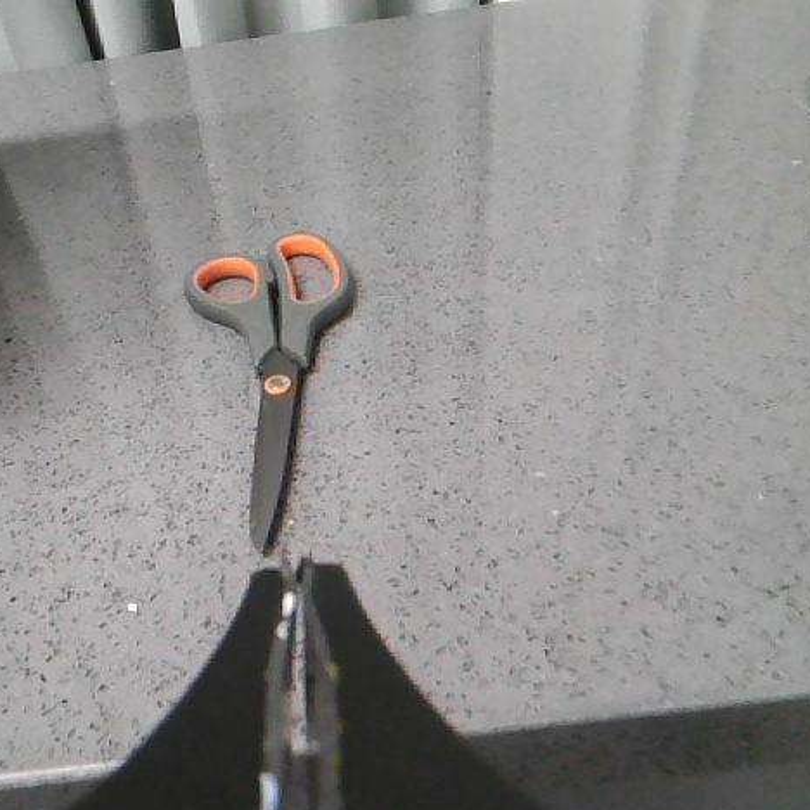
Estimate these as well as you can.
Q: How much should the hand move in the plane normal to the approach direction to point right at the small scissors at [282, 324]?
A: 0.4 cm to the left, then 2.9 cm down.
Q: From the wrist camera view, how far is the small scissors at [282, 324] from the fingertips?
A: Around 26.0 cm.
